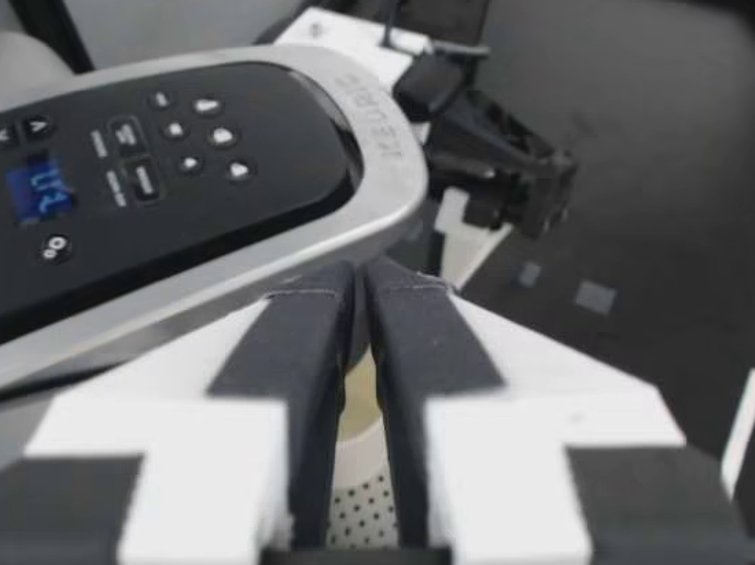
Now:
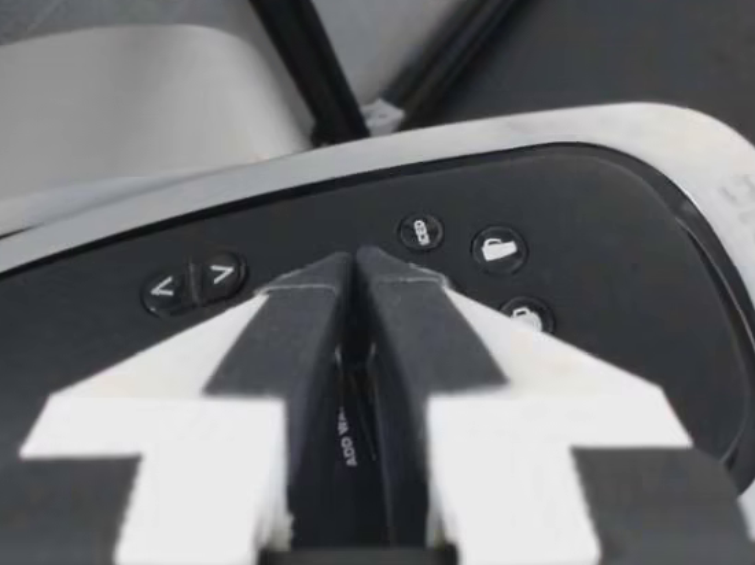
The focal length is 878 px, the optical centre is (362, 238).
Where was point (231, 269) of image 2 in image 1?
[45, 125]
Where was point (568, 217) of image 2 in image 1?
[248, 90]
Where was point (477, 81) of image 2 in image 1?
hidden
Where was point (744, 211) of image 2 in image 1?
[349, 87]
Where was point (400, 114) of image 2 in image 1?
hidden
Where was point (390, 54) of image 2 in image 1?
hidden
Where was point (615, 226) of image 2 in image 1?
[275, 93]
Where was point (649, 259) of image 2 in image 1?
[294, 106]
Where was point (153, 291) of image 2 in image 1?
out of view
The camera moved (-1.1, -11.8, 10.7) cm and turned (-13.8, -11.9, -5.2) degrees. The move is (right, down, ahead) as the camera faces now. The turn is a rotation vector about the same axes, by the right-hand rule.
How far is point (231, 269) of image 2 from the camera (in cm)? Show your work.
Match in image 1: (45, 125)
Lens distortion: small
With the camera's turn undone = (45, 125) rotated by (13.8, 11.9, 5.2) degrees = (248, -111)
Shift in y = -111 - 269 = -380 px
Pixels from centre = -111 - 238 = -349 px
Depth = (focal length * move down - pixels from centre * move ahead) / shift = (878 * (-11.8) - (-349) * 10.7) / (-380) = (-10360.4 - (-3734.3)) / (-380) = -6626.1 / (-380) = 17.4 cm
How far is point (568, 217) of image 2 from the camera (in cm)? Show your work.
Match in image 1: (248, 90)
Lens distortion: small
With the camera's turn undone = (248, 90) rotated by (13.8, 11.9, 5.2) degrees = (455, -143)
Shift in y = -143 - 217 = -360 px
Pixels from centre = -143 - 238 = -381 px
Depth = (focal length * move down - pixels from centre * move ahead) / shift = (878 * (-11.8) - (-381) * 10.7) / (-360) = (-10360.4 - (-4076.7)) / (-360) = -6283.7 / (-360) = 17.5 cm
